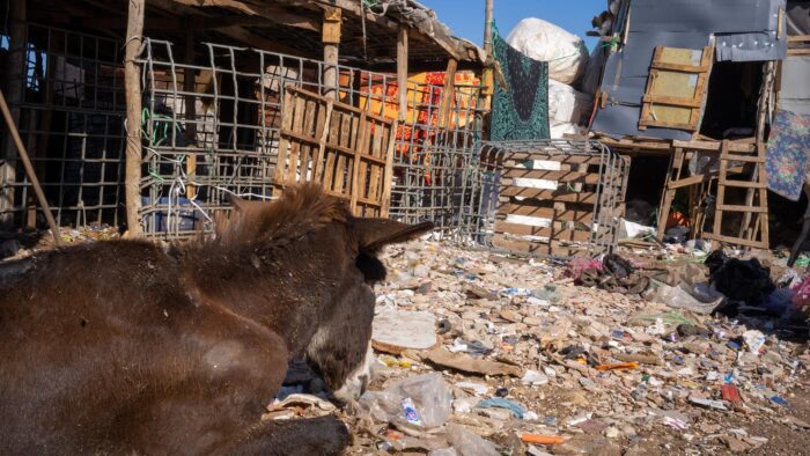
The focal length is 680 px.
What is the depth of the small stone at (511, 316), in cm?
674.2
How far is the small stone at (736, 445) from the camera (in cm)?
433.6
